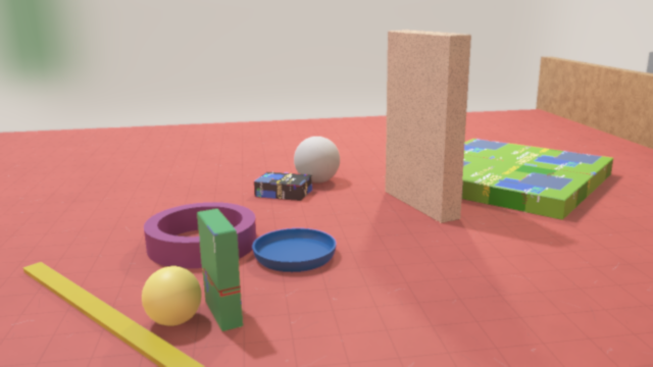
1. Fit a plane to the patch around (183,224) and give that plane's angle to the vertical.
0 deg
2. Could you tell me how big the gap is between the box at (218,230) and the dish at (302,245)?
5.1 centimeters
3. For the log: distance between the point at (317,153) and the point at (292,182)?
5.4 centimeters
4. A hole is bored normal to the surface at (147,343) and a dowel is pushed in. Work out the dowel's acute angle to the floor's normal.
0 deg
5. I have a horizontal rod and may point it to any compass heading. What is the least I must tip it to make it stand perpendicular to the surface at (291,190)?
1 deg
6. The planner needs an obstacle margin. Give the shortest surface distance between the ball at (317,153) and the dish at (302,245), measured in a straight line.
15.0 centimeters
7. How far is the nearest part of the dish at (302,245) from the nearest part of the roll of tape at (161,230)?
0.5 centimeters
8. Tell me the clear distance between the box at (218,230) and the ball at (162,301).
0.6 centimeters
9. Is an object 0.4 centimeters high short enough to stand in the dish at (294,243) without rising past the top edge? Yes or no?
yes
